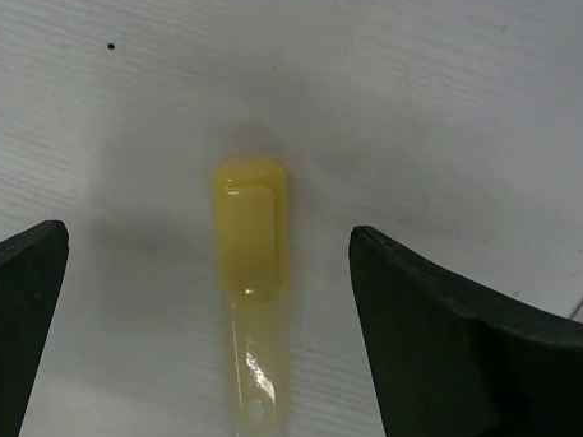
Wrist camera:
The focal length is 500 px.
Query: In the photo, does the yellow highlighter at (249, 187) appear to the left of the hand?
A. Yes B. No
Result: B
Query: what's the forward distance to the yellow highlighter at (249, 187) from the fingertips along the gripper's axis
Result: 0.4 inches
